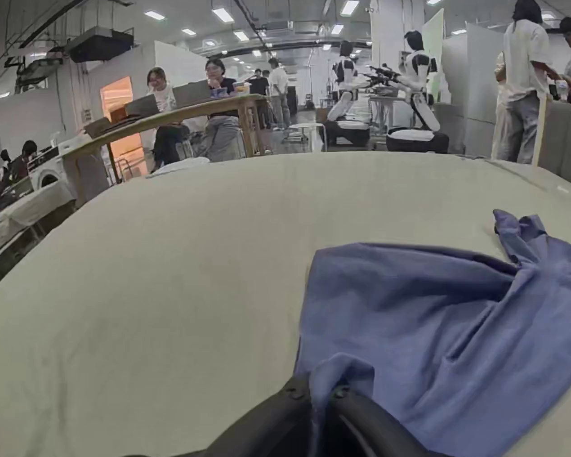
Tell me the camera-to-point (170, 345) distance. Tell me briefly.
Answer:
It's about 218 mm away.
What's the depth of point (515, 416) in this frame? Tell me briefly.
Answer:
It's about 83 mm away.
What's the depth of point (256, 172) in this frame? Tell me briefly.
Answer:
Looks like 729 mm.
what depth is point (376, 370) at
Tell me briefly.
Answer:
Close to 166 mm.
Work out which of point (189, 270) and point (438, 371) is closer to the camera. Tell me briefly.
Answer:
Point (438, 371) is the nearer one.
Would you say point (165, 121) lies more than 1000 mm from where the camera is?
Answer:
Yep.
